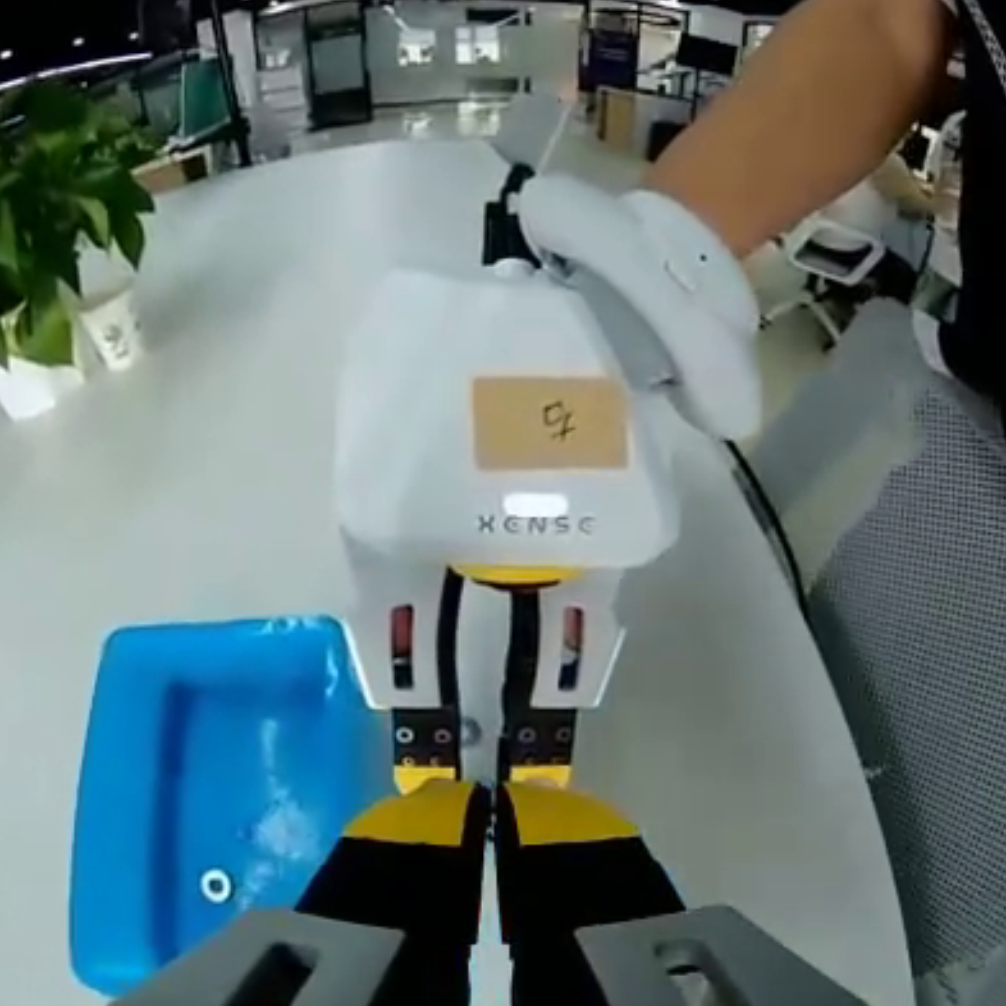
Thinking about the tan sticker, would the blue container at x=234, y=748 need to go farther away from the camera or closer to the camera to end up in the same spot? closer
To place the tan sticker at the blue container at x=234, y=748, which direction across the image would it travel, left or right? left
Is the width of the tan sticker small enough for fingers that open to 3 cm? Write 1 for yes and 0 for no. 1
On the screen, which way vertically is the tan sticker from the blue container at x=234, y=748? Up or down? up
